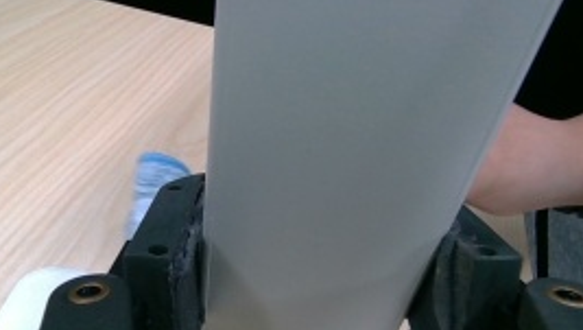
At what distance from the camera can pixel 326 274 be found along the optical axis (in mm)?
84

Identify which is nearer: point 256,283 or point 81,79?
point 256,283

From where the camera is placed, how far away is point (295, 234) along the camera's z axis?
0.080 m

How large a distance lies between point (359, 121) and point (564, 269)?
142.1 centimetres

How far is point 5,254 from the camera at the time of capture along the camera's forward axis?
0.837 feet

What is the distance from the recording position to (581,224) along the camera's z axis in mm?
1418

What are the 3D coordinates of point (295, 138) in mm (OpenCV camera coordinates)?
(1, -4, 72)

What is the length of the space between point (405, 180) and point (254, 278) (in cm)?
3.3

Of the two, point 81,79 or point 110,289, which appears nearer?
point 110,289

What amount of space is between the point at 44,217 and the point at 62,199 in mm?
17

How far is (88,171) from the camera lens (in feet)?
1.048

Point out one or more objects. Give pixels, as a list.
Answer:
- cloth [156, 178]

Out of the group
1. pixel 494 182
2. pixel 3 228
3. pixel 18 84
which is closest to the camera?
pixel 494 182

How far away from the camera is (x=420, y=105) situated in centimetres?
6.8

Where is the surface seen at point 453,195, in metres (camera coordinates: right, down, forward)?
(0.026, 0.005, 0.077)

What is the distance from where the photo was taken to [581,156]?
0.264m

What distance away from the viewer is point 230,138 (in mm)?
73

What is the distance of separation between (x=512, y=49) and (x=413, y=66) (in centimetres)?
1.2
